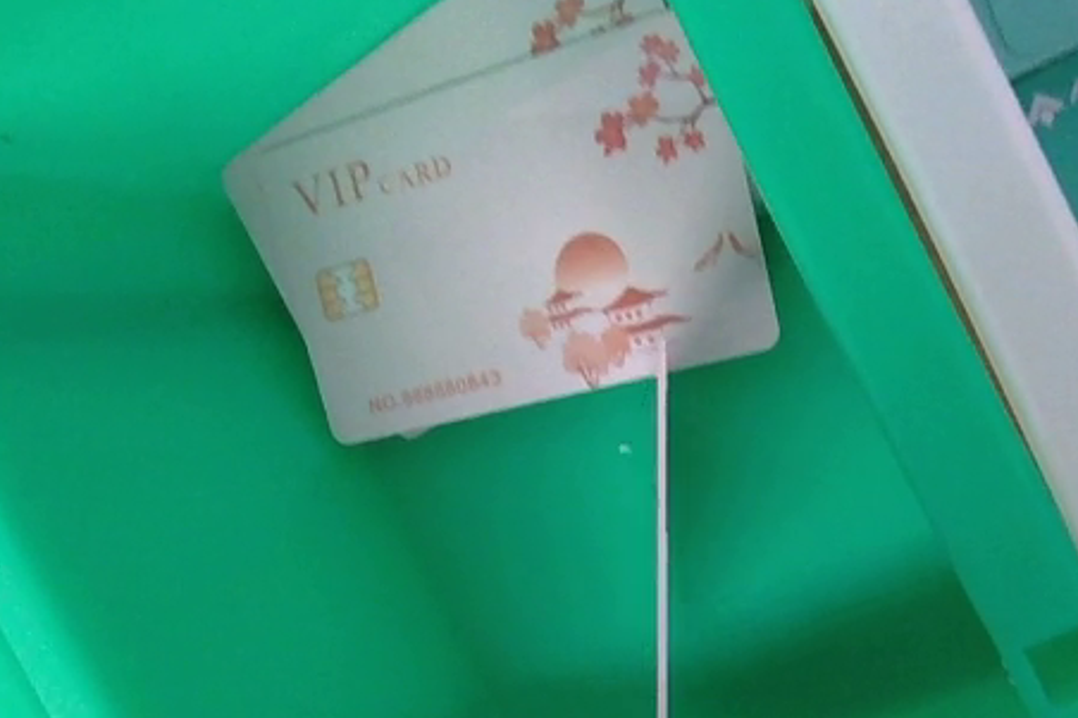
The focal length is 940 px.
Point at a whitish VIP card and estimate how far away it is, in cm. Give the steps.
Position in the image: (494, 244)
Opposite edges: (454, 88), (562, 394)
Span in pixels = √((562 - 454)² + (394 - 88)²) = 324 px
Real span ≈ 5.4 cm
Distance from the camera = focal length · real span / span in pixels = 940 · 5.4 / 324 = 15.7 cm
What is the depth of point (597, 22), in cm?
14.7
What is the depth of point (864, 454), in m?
0.162
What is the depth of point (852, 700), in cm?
17.2
